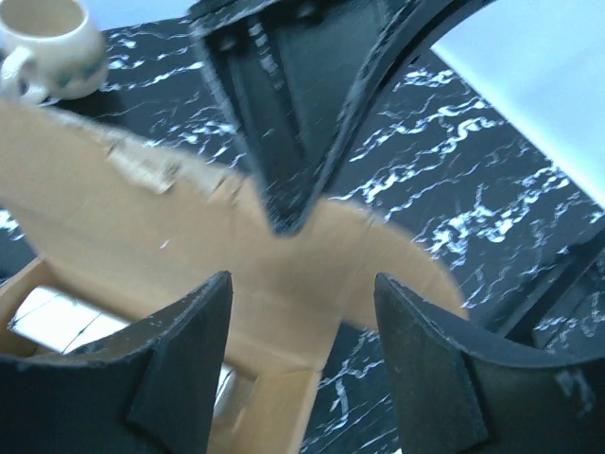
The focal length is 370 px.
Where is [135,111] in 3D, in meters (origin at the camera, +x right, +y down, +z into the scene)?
(-0.212, -0.149, 0.456)

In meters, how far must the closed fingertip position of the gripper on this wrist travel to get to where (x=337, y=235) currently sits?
0.02

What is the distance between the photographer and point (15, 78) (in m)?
0.36

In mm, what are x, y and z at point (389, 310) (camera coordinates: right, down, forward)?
(26, 25, 116)

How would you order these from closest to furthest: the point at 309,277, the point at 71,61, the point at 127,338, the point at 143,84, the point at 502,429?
the point at 502,429
the point at 127,338
the point at 309,277
the point at 71,61
the point at 143,84

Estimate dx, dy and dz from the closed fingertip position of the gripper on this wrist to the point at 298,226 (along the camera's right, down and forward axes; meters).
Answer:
(-0.001, -0.021, -0.004)

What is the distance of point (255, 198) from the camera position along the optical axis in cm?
15.3

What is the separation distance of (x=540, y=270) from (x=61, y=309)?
1.664ft

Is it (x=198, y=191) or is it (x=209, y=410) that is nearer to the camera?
(x=209, y=410)

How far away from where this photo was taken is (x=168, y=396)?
0.257 feet

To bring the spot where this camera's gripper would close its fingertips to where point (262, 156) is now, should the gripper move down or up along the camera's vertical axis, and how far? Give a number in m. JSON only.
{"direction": "up", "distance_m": 0.047}

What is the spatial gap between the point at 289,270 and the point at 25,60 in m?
0.38

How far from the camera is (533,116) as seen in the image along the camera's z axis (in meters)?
0.58

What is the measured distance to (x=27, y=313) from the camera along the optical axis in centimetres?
25.1

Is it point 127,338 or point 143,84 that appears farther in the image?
point 143,84

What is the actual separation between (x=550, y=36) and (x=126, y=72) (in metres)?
0.59

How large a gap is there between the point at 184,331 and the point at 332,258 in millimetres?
87

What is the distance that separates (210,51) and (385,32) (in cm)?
5.7

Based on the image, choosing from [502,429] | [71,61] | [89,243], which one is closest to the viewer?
[502,429]

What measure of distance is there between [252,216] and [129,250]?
87 millimetres

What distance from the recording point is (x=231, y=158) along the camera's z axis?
449 millimetres

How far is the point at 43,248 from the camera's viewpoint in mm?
232

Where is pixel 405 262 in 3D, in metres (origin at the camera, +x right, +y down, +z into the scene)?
(0.043, 0.014, 0.159)

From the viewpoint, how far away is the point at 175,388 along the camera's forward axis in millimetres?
82

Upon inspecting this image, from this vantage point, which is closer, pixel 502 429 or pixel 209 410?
pixel 502 429

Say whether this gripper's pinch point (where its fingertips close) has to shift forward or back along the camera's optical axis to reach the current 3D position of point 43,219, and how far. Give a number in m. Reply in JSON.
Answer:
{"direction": "forward", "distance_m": 0.051}

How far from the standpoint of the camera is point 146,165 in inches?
6.26
